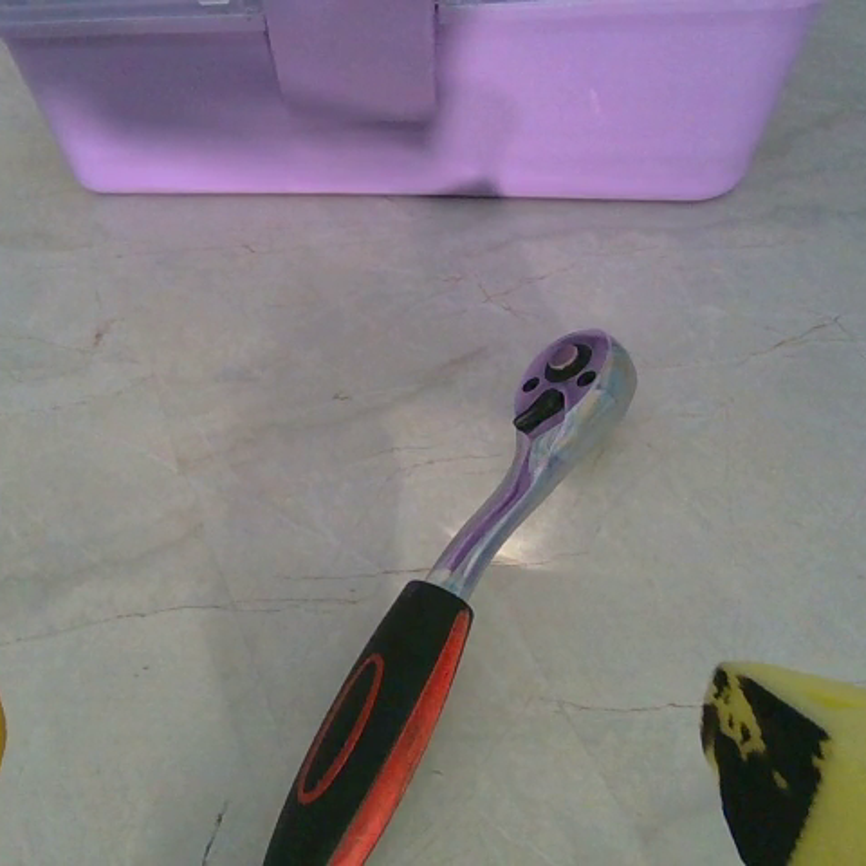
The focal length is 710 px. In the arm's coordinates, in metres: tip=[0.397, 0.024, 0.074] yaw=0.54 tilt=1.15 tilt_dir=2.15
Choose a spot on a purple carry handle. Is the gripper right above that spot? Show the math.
Purple carry handle: pixel (345, 55)
Going straight down, the gripper lands at: (372, 785)
Gap right in the image ~ 0.002 m
Gap up in the image ~ 0.186 m
Image right, in the arm's axes = (cos(yaw), sin(yaw)) = (cos(0.54), sin(0.54)) = (0.858, 0.514)
Image up, in the arm's axes = (-sin(yaw), cos(yaw)) = (-0.514, 0.858)
Move = gap right * image right + gap up * image up = 0.002 * (0.858, 0.514) + 0.186 * (-0.514, 0.858) = (-0.094, 0.161) m
Goal = tip + move = (0.397, 0.024) + (-0.094, 0.161) = (0.303, 0.185) m
Length of the move = sqrt((-0.094)**2 + 0.161**2) = 0.186 m
Lined up (within 0.02 m)? 0.186 >= 0.02, so no
